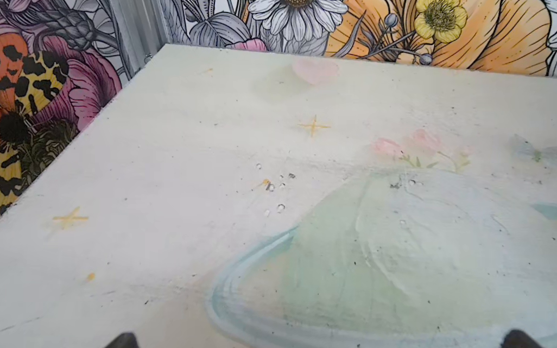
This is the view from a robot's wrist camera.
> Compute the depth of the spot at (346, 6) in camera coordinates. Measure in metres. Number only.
0.410
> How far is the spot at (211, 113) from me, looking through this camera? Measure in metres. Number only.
0.350
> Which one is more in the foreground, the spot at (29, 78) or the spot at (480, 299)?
spot at (480, 299)
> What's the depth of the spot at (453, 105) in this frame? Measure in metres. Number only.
0.339
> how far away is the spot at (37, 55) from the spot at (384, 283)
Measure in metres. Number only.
0.351
